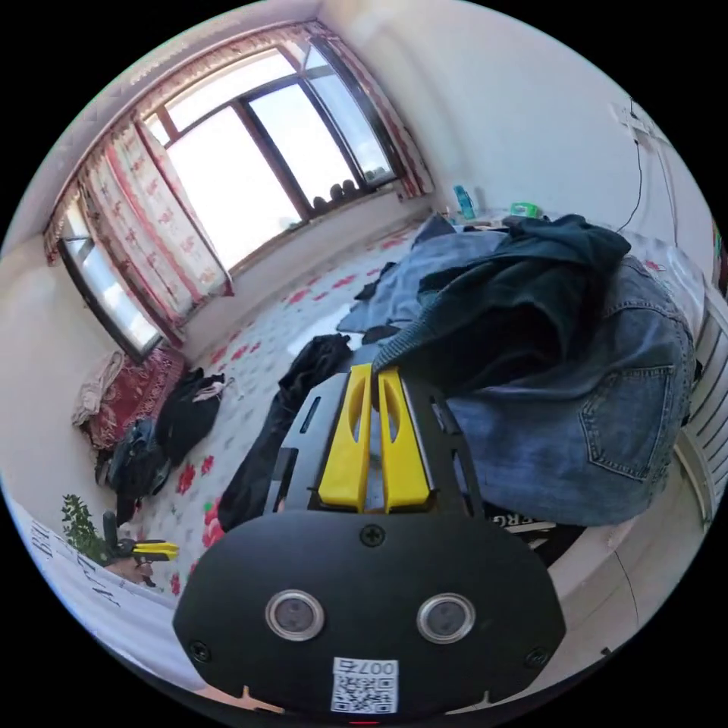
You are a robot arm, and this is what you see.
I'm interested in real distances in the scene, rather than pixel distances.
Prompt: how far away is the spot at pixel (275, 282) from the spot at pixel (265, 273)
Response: Estimated: 0.12 m.

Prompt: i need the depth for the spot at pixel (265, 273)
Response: Around 1.65 m.

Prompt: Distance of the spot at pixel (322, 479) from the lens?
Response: About 0.06 m from the camera.

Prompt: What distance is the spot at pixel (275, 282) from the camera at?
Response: Estimated at 1.72 m.

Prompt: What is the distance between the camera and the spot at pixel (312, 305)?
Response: The spot at pixel (312, 305) sits about 1.26 m away.

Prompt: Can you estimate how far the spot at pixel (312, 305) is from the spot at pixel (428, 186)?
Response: Roughly 1.54 m.

